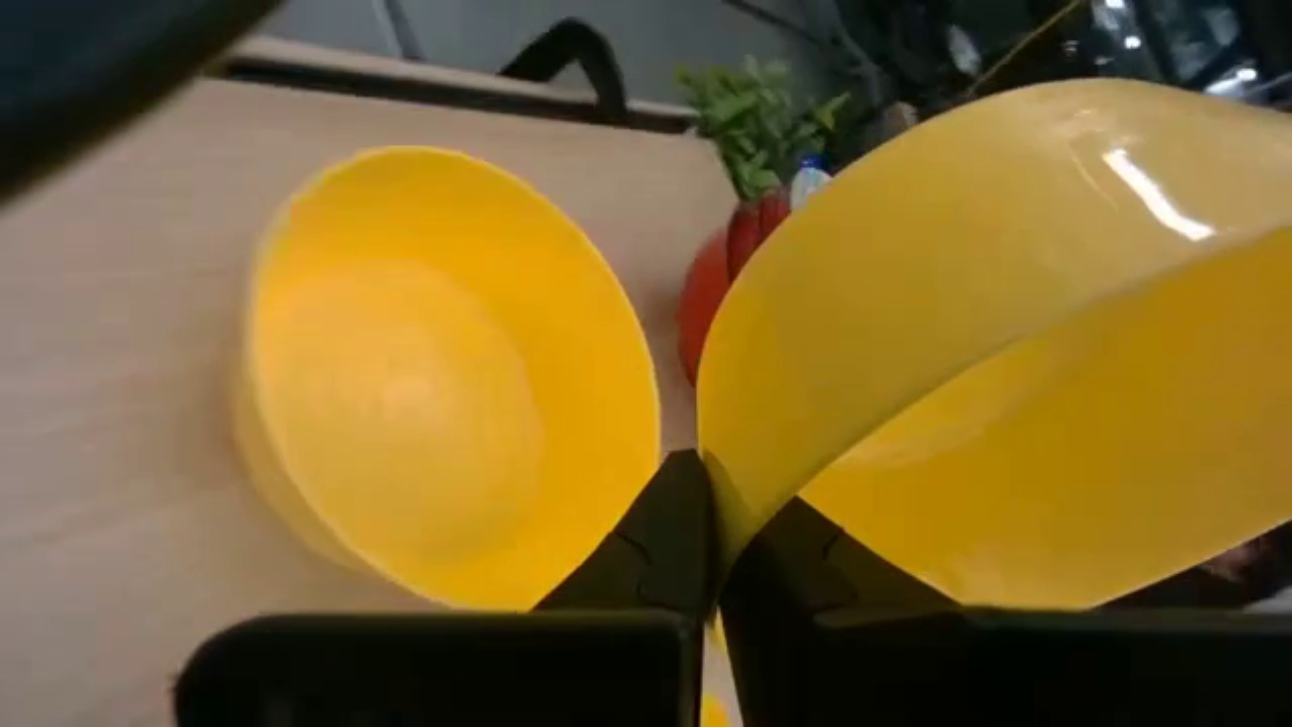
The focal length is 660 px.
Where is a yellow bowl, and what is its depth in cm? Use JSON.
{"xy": [451, 402], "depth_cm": 20.0}
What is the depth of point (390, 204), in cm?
17.9
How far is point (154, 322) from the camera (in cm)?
14.8
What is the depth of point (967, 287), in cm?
7.0
